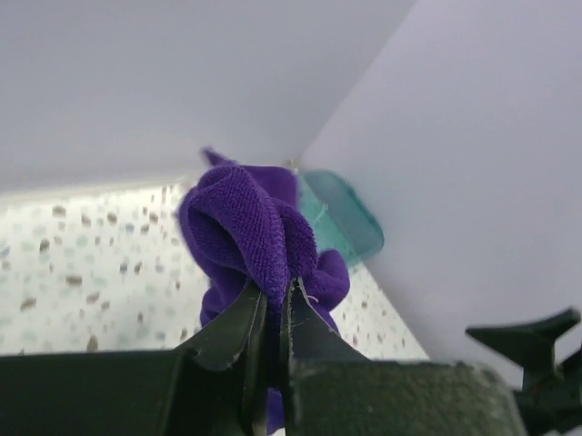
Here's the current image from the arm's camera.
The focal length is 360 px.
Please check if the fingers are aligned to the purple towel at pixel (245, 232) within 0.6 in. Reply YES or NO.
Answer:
NO
